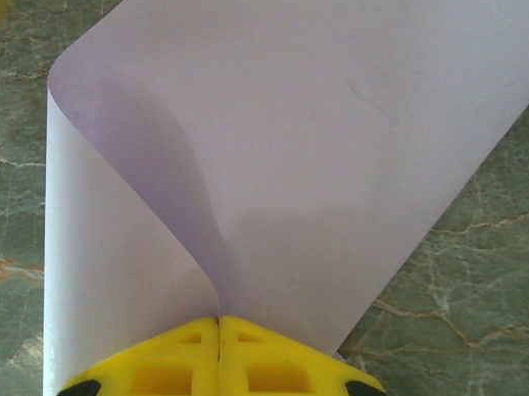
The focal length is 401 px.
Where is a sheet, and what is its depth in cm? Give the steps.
Location: (299, 130)
Edge pixels: (46, 174), (472, 174)
Size in the image = 472 − 46 = 426 px
Physical size ≈ 10.7 cm
Distance = focal length × physical size / size in the image = 401 × 10.7 / 426 = 10.1 cm
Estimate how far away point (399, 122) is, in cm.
9.4
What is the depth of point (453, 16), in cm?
9.5
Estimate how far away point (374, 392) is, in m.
0.06
